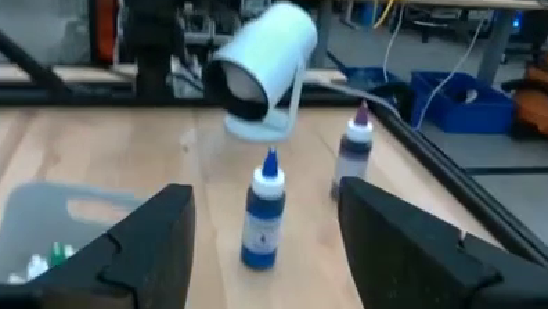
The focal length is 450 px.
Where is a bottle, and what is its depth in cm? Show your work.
Location: (260, 234)
Endpoints: (247, 207), (282, 211)
Apparent span = sqrt((282 - 247)^2 + (211 - 207)^2) = 35 px
Actual span: about 3.0 cm
Distance = focal length * actual span / apparent span = 450 * 3.0 / 35 = 38.6 cm
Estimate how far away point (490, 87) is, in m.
2.463
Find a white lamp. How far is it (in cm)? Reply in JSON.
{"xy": [255, 67], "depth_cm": 52.5}
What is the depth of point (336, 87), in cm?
73.3
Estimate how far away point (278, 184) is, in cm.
36.5
